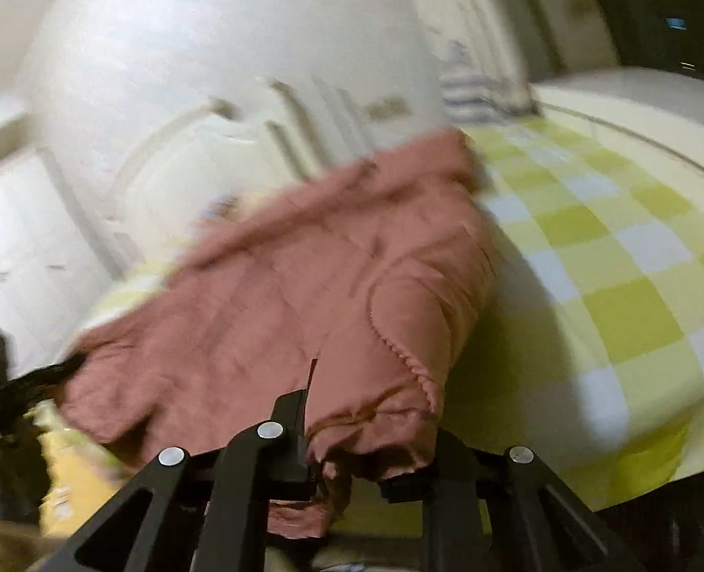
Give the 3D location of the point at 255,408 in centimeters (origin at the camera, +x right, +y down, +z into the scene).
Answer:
(-6.4, 8.2, 19.2)

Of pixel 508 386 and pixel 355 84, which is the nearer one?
pixel 508 386

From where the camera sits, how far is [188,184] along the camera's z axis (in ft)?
4.804

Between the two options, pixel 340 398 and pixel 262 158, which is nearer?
pixel 340 398

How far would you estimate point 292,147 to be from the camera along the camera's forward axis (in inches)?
51.07

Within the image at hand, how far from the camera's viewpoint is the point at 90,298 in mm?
1812

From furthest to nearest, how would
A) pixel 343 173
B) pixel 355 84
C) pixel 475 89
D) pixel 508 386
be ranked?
1. pixel 355 84
2. pixel 475 89
3. pixel 343 173
4. pixel 508 386

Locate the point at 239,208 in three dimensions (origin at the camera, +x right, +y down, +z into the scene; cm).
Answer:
(-49.0, -34.1, 129.8)

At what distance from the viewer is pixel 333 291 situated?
264mm

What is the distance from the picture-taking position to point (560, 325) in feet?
0.525

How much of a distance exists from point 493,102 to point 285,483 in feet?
3.033

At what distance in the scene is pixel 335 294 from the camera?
0.841 ft

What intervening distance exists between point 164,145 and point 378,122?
3.601 ft

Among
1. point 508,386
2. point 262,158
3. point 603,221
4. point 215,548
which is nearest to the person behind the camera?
point 215,548

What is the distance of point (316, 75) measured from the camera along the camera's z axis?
43.52 inches

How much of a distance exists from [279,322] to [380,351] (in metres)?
0.189

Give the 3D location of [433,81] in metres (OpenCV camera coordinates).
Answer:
(0.334, -0.819, 1.048)

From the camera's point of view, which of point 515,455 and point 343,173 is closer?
point 515,455

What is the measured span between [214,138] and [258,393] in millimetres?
1463

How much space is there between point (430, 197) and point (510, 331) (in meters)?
0.183

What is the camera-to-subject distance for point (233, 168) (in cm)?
138.2

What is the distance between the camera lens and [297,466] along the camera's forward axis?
0.222 feet

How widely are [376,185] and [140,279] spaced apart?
0.604 meters
